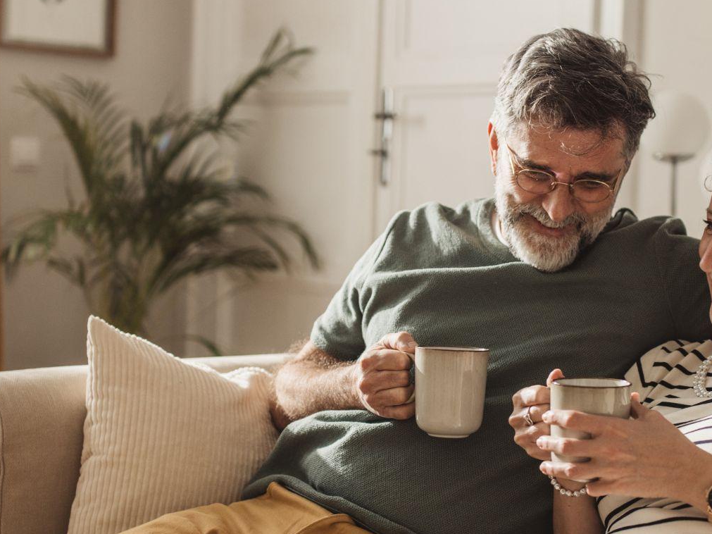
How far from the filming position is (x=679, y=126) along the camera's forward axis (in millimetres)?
2326

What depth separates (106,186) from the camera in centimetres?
339

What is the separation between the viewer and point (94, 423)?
1627 mm

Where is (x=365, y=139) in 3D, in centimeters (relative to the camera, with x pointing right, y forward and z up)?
(3, 354, 41)

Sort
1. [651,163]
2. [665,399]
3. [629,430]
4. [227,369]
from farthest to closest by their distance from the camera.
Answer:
[651,163] > [227,369] > [665,399] > [629,430]

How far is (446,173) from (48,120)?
1.29 m

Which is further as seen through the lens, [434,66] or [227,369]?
[434,66]

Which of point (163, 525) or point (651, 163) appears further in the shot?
point (651, 163)

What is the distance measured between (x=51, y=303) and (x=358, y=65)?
4.19 ft

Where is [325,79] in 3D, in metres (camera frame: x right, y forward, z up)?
(-0.10, 3.65, 0.62)

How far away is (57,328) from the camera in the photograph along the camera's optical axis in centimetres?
362

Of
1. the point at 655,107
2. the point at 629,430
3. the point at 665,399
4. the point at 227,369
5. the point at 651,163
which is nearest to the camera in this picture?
the point at 629,430

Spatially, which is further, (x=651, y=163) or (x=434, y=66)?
(x=434, y=66)

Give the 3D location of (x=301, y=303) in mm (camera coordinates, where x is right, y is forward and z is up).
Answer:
(-190, 3769, -127)

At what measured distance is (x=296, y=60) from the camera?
3742 mm

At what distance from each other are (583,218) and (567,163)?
0.08 meters

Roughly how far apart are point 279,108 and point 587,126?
2368 mm

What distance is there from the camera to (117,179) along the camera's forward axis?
3.47 metres

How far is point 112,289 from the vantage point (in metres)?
3.58

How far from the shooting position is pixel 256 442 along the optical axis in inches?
69.0

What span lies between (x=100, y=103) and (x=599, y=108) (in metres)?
2.43

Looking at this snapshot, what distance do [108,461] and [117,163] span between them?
6.65 feet

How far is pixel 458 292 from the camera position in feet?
5.46
